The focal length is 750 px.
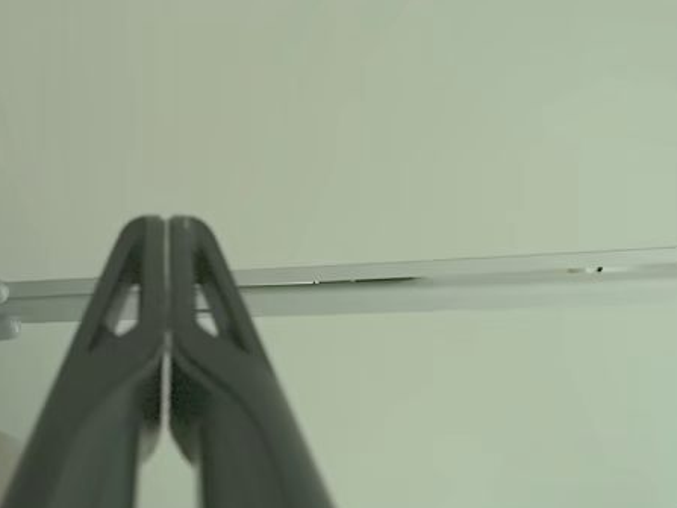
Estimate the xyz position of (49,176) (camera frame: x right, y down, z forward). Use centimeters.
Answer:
(-29.0, -7.7, 71.8)

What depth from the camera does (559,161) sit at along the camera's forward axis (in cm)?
80.6

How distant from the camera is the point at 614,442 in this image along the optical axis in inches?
45.24

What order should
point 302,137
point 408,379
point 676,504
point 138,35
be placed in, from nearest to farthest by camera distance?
point 138,35 < point 302,137 < point 408,379 < point 676,504

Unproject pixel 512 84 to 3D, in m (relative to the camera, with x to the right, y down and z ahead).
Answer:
(0.155, -0.156, 0.733)

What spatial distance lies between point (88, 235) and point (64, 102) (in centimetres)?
17.4

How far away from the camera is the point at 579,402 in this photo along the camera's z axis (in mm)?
1080

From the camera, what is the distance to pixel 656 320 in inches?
38.79

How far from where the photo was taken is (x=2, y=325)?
83.9 centimetres

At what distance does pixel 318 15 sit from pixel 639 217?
1.401 ft

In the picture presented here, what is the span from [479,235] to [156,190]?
0.352 m

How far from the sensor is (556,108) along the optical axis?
2.489 feet

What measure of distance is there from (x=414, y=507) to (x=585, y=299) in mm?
464

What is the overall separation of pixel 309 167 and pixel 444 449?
537mm

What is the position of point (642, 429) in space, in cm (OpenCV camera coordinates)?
(39.4, 23.2, 113.5)

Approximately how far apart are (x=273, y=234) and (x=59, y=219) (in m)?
0.232

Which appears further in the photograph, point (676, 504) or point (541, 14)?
point (676, 504)

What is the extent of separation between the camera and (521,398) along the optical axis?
3.477 feet

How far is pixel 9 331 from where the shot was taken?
847mm

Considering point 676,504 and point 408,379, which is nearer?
point 408,379

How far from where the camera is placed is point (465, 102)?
2.421 ft

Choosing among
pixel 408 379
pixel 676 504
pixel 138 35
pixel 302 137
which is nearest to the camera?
pixel 138 35

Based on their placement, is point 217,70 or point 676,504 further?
point 676,504
